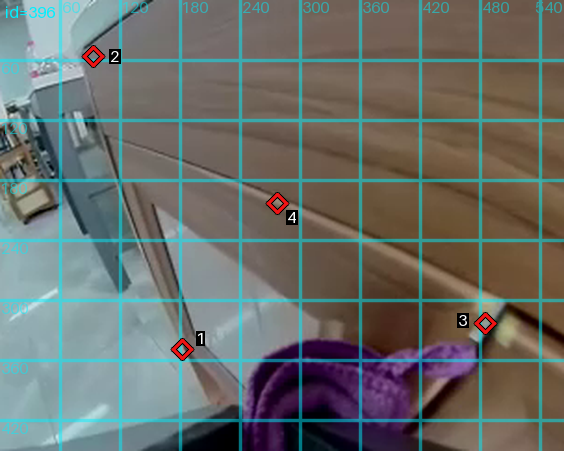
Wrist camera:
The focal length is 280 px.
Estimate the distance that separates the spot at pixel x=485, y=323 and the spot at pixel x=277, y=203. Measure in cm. 7.5 centimetres or so.
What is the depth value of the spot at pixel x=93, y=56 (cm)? I'd say 17.5 centimetres.
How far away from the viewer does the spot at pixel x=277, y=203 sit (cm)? 10.2 centimetres, roughly.
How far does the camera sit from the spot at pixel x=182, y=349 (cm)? That's 77.2 centimetres.
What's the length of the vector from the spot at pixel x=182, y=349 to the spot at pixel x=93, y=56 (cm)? Straight line: 80.5 centimetres.
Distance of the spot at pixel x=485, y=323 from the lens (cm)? About 5.9 centimetres from the camera.
